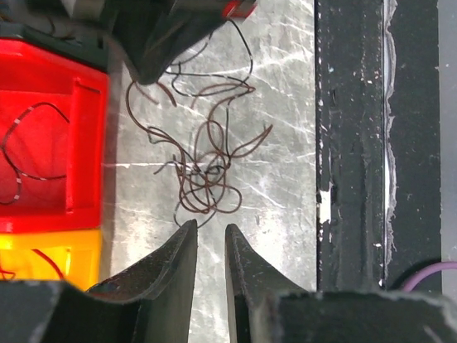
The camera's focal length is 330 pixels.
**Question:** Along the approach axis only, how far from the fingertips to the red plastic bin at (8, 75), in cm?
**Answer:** It's 13.1 centimeters.

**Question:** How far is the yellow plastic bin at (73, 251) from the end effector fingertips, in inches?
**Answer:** Approximately 5.4 inches.

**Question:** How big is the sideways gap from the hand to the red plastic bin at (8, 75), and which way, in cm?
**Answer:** For the red plastic bin at (8, 75): 15.3 centimeters to the left.

